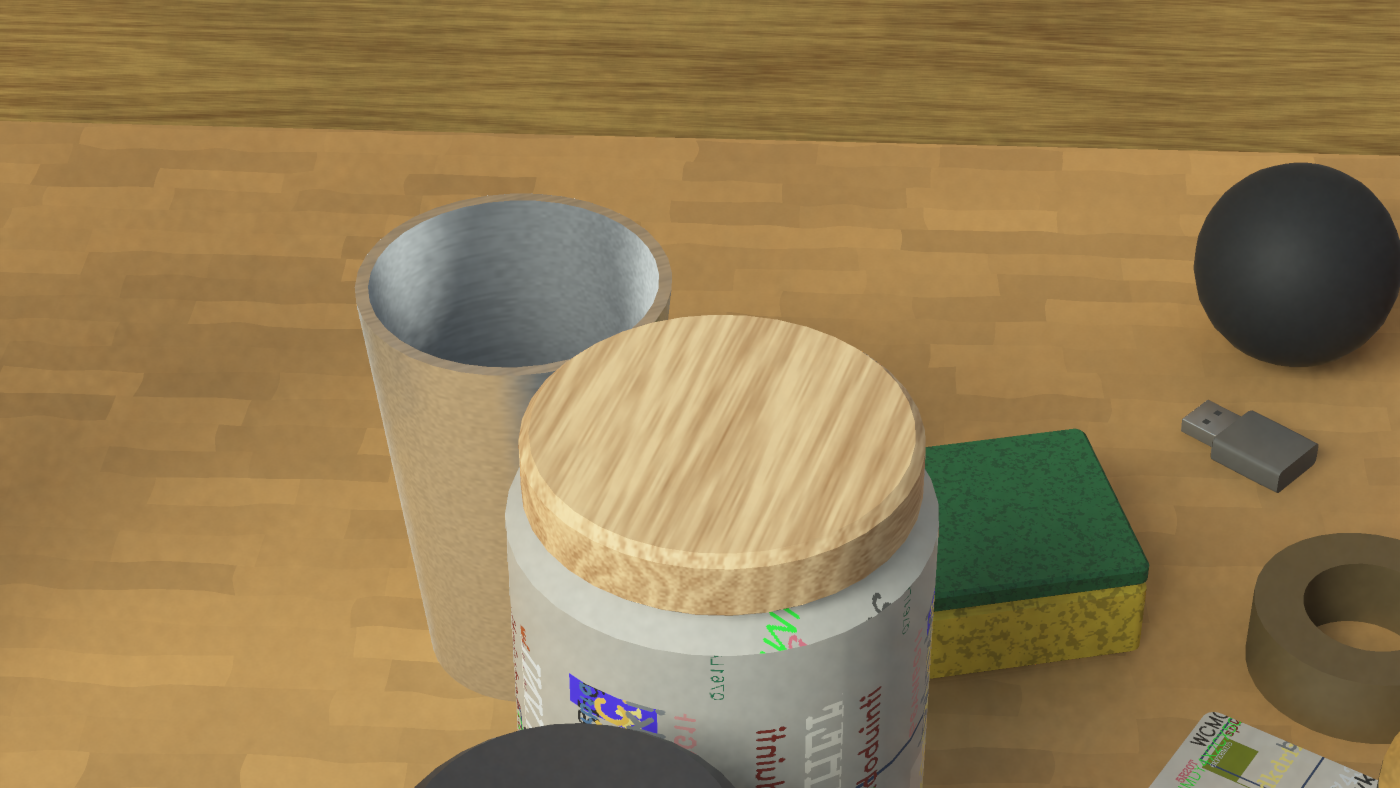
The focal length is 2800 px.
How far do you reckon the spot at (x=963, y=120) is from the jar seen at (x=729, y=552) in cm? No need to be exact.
63 cm.
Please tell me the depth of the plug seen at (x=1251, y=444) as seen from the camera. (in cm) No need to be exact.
75 cm.
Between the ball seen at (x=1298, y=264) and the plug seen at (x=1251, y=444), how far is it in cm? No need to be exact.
5 cm.
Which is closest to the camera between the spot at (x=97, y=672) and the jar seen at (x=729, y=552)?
The jar seen at (x=729, y=552).
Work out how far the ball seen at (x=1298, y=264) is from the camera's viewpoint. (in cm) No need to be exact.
75 cm.
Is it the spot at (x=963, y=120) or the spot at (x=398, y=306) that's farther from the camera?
The spot at (x=963, y=120).
